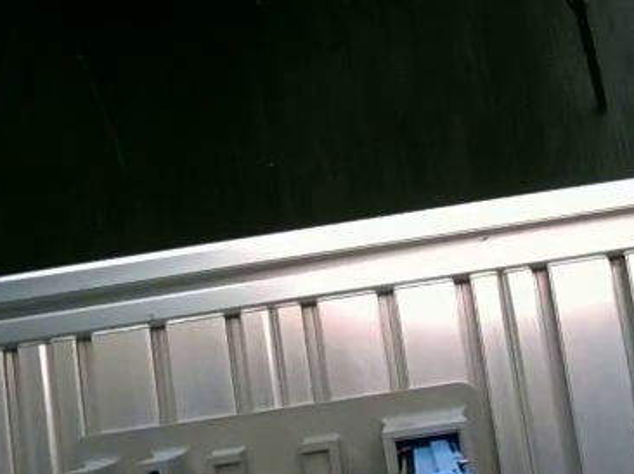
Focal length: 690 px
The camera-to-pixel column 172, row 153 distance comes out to 46.5 inches.
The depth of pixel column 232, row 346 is 13.7 inches.
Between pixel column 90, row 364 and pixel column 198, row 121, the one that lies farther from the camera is pixel column 198, row 121.
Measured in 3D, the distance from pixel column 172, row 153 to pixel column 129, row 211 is 4.7 inches.
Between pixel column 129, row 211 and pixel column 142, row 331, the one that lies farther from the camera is pixel column 129, row 211.
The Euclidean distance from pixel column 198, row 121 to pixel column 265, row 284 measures 34.5 inches.
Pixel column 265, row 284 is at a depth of 13.8 inches.
